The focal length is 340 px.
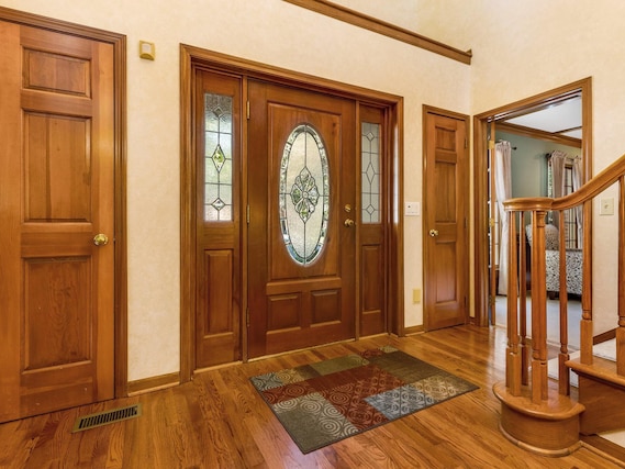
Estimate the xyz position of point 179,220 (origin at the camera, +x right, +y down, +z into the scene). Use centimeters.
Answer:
(-82, -9, 213)

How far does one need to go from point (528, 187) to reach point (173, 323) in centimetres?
611

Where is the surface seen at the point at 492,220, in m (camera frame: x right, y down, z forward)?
(1.82, -0.14, 3.44)

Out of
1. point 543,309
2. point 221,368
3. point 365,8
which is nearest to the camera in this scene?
point 543,309

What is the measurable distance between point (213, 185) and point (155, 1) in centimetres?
112

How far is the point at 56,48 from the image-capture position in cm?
184

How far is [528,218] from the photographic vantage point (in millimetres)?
5778

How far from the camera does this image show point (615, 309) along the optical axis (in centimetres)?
238

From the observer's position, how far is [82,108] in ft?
6.20

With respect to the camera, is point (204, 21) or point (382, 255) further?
point (382, 255)

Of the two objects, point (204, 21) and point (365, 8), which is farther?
point (365, 8)

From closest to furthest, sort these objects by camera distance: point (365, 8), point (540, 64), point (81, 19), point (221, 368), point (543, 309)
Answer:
point (543, 309), point (81, 19), point (221, 368), point (540, 64), point (365, 8)

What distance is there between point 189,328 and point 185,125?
1276mm

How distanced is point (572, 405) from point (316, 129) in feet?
7.47

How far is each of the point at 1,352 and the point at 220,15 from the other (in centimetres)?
229

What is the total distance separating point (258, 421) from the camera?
1.74 m

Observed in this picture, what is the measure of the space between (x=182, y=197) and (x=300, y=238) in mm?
921

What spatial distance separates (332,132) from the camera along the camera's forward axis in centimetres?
274

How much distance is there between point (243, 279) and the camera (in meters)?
2.43

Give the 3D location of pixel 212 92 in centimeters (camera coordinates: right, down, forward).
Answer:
(-68, -96, 233)

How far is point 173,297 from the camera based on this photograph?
6.97 ft

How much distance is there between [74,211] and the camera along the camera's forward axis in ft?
6.19

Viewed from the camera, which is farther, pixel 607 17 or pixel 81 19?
pixel 607 17
